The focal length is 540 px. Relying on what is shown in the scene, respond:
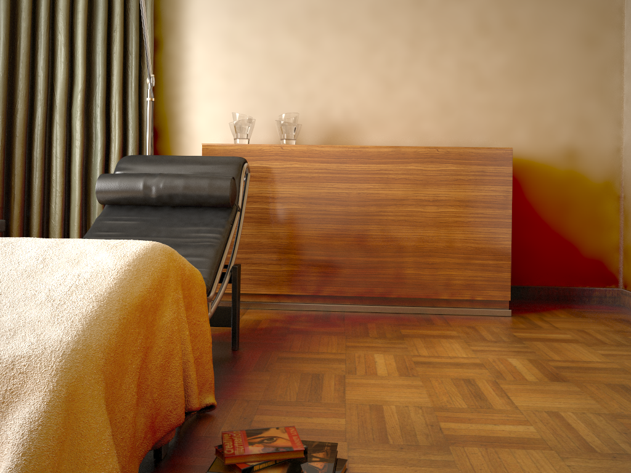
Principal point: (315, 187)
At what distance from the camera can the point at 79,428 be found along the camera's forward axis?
88 cm

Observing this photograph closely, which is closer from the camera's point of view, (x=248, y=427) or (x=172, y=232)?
(x=248, y=427)

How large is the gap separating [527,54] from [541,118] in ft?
1.32

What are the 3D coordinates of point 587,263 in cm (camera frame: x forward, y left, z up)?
(329, -165, -46)

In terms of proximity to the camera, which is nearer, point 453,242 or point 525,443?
point 525,443

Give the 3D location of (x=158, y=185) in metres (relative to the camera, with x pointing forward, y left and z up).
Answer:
(2.20, 0.64, 0.01)

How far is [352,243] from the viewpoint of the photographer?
2927 mm

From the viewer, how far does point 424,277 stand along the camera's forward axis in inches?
114

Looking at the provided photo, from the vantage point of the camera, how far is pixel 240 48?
3.42 m

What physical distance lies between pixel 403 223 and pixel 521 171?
0.93 m

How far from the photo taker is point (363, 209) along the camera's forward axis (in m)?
2.93

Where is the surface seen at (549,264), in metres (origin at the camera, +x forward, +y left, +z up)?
(3.30, -1.42, -0.47)

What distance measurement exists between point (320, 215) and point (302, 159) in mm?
321

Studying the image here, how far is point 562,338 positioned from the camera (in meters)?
2.46

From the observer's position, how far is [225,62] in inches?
135

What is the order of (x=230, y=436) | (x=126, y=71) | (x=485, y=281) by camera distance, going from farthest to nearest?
(x=126, y=71) → (x=485, y=281) → (x=230, y=436)

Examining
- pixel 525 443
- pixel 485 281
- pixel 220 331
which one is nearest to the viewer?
pixel 525 443

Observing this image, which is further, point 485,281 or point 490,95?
point 490,95

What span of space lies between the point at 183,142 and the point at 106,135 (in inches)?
19.0

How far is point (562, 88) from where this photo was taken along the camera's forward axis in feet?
10.9

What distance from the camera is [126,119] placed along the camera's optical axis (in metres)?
3.14

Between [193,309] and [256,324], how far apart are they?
3.73 ft

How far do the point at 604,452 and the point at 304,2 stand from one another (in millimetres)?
2843
